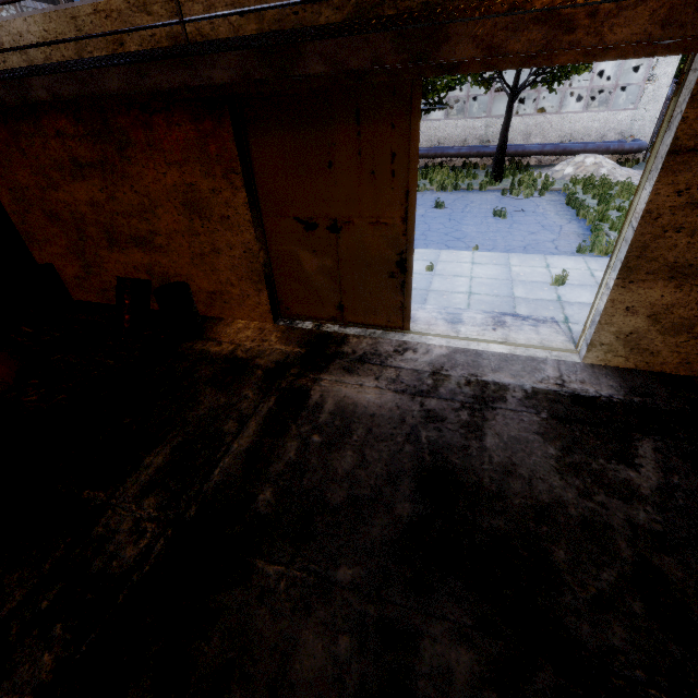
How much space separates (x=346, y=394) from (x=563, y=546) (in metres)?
3.13

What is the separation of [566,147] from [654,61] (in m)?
5.58

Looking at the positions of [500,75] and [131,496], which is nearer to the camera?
[131,496]

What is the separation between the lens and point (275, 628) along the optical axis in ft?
9.81

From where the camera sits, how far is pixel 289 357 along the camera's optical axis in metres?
6.22

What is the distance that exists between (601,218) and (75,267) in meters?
16.1

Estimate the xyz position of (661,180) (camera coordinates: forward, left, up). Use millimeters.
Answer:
(4070, -3644, 1965)

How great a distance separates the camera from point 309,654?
2.83 m

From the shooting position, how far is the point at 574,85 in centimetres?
3912

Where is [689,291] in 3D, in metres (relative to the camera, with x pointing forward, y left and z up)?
(4.61, -4.51, 0.76)

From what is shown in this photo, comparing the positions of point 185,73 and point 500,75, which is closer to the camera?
point 185,73

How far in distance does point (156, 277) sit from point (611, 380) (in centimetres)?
861

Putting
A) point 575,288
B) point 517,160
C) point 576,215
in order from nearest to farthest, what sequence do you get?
point 575,288
point 576,215
point 517,160

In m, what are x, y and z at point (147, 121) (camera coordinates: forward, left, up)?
(5.57, 3.21, 3.63)

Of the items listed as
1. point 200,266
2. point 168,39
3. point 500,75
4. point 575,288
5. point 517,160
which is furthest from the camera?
point 517,160

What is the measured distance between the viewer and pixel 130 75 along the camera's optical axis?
290 cm

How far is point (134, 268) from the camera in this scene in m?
7.53

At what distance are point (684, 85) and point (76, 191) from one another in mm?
9431

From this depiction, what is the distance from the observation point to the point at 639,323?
5027 millimetres

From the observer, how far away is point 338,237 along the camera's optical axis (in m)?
6.01

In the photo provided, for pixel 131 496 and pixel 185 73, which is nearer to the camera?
pixel 185 73

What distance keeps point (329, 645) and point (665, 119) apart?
255 inches

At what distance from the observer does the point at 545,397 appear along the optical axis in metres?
5.04
